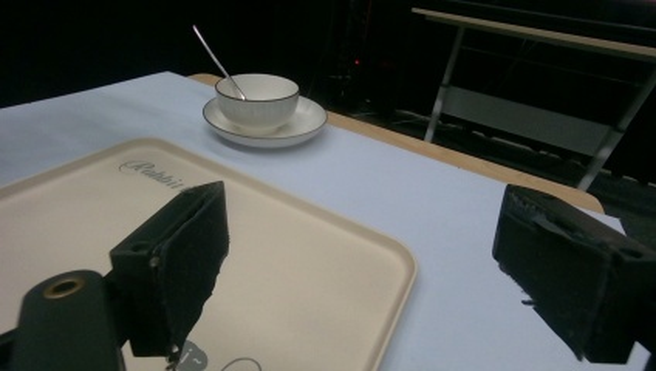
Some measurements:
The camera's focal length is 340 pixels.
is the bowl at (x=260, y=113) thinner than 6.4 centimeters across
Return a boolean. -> False
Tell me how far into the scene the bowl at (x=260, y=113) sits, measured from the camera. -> 43.5 centimeters.
